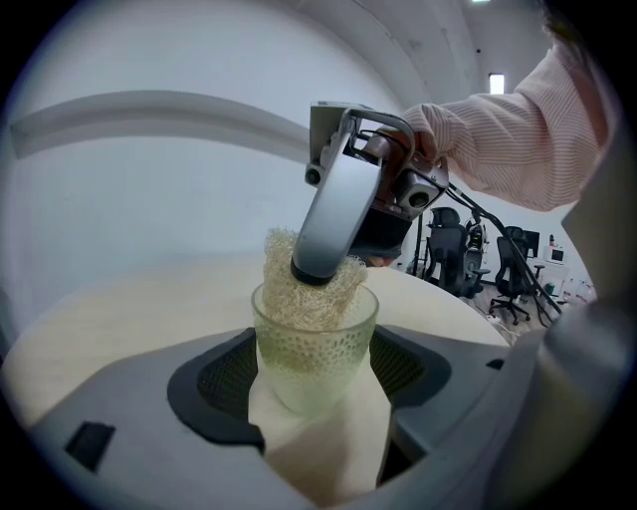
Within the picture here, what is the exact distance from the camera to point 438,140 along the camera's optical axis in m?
0.091

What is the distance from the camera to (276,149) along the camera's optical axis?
0.727 meters

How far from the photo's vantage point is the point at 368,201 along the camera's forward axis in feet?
0.237

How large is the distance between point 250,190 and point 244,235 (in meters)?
0.228

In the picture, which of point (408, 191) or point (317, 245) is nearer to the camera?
point (317, 245)

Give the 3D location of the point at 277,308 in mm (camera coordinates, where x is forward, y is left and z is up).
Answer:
(84, 24, -32)

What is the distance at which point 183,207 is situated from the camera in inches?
19.63

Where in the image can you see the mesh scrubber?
[289,283]

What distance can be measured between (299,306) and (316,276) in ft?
0.068

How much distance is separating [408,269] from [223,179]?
2421mm

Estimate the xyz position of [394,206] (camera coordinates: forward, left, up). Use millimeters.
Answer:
(133, -74, 46)

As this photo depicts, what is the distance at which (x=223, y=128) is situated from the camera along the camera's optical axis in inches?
20.91

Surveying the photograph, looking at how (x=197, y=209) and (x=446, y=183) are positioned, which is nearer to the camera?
(x=446, y=183)

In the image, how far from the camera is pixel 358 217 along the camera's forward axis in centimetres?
7.0

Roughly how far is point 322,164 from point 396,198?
0.075 m

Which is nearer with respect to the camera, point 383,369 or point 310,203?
point 383,369

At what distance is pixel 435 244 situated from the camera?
1216 millimetres

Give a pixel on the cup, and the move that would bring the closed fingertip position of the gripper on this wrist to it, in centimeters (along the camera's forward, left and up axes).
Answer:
(314, 349), offset (-4.8, 1.0, 1.0)

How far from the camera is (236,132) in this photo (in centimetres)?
57.5
